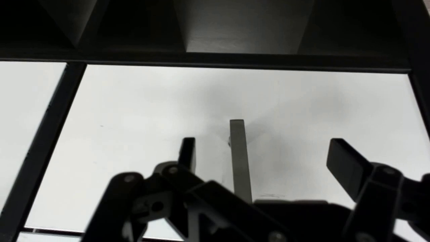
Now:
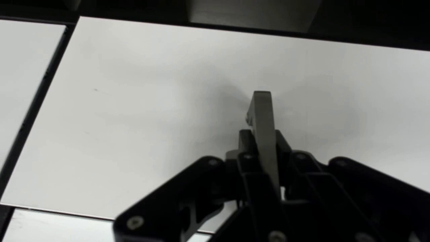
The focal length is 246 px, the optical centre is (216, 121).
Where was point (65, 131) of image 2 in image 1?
[66, 157]
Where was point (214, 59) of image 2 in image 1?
[200, 84]
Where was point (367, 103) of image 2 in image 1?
[343, 114]
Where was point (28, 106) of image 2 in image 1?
[33, 137]
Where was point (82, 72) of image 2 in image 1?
[82, 103]
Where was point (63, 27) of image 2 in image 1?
[65, 63]
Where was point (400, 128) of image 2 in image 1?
[376, 137]
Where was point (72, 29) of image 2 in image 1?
[72, 65]
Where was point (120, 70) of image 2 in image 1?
[116, 99]
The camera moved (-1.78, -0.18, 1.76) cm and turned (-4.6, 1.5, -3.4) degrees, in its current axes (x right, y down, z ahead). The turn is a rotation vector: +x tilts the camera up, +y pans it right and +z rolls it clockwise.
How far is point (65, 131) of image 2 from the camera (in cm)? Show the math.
Same point in image 1: (66, 157)
Lens distortion: small
Without the rotation = (66, 157) rotated by (4.6, -1.5, 3.4) degrees = (57, 128)
Disparity in x = 57 − 65 = -8 px, too small to triangulate
Depth ≈ 20.1 cm
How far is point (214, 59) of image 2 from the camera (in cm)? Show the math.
Same point in image 1: (200, 84)
Lens distortion: small
Without the rotation = (200, 84) rotated by (4.6, -1.5, 3.4) degrees = (196, 62)
Disparity in x = 196 − 214 = -18 px
Pixels from centre = 196 − 216 = -20 px
Depth = (focal length × move right − pixels from centre × move ahead) / disparity = (246 × (-1.78) − (-20) × 1.76) / (-18) = (-437.88 − (-35.2)) / (-18) = -402.68 / (-18) = 22.4 cm
